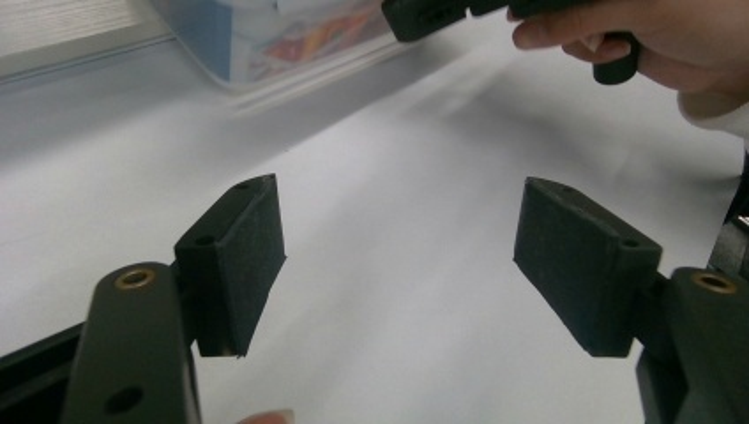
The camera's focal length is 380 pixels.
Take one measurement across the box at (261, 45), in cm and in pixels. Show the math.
Real span ≈ 14.0 cm
Opposite edges: (184, 45), (396, 45)
Span in pixels = 396 - 184 = 212 px
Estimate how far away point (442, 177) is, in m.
0.222
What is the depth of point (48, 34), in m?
0.180
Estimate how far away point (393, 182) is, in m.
0.210
